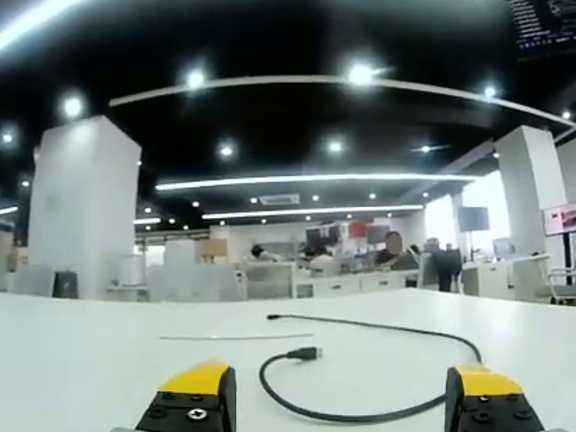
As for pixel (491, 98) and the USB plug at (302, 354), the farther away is pixel (491, 98).
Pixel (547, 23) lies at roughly thirty centimetres from the camera.
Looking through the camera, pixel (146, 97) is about two hundred seventy-two centimetres away.
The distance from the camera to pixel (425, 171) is five hundred fifty-five centimetres.
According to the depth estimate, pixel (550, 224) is two hundred sixty-three centimetres from the camera.
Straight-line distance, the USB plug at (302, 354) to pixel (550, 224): three hundred ninety-six centimetres.
